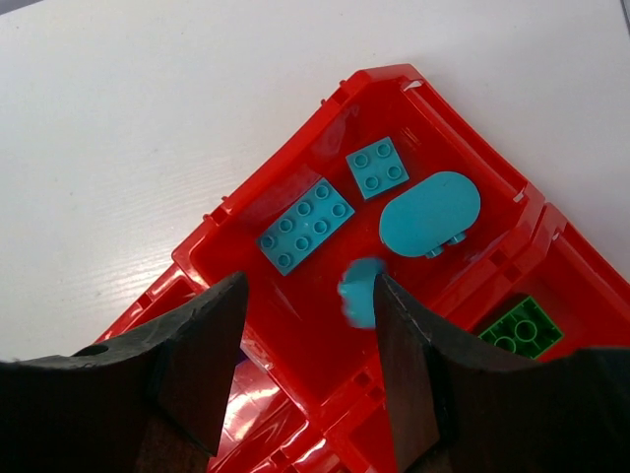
The camera sees the square teal brick at <378, 167> at a depth of 9.7 in.
The depth of the long teal brick at <306, 224> is 9.9 in.
Of pixel <409, 133> and pixel <28, 224>, the one nearer the lens is pixel <409, 133>.
The real-world distance between the square teal brick at <378, 167> and the long teal brick at <306, 224> is approximately 2.3 in.
By my estimate, pixel <237, 82> is 11.1 in from the camera.
Measured from the camera, pixel <56, 247> is 11.9 in away.
In this image, the depth of pixel <324, 70> is roughly 10.8 in.
